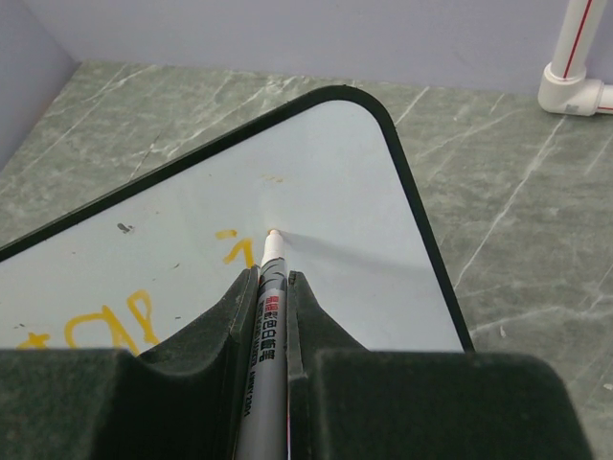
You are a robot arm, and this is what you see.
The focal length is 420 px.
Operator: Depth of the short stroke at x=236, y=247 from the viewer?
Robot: I'd say 0.188 m.
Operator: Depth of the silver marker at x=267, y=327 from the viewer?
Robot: I'd say 0.108 m.
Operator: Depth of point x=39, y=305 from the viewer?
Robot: I'd say 0.194 m.
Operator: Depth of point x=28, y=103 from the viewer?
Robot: I'd say 0.712 m.
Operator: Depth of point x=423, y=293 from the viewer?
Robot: I'd say 0.201 m.
